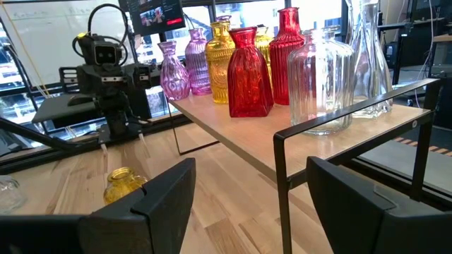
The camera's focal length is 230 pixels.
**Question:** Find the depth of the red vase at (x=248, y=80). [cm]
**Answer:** 29 cm.

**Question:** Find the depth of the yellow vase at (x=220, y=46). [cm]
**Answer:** 36 cm.

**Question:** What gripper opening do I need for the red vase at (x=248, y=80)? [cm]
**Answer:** 5 cm.

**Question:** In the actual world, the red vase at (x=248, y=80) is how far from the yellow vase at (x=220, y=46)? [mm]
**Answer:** 104 mm.

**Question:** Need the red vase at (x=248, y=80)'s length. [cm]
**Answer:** 11 cm.

